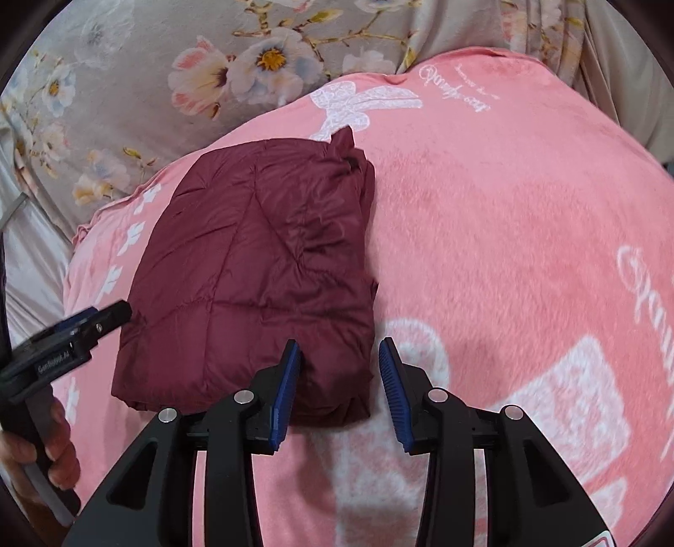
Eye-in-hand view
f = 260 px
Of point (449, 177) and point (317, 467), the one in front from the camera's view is point (317, 467).
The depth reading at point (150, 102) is 39.5 centimetres.
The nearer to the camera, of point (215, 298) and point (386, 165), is point (215, 298).
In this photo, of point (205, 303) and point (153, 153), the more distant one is point (153, 153).
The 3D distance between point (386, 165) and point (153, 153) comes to 68.3 centimetres.
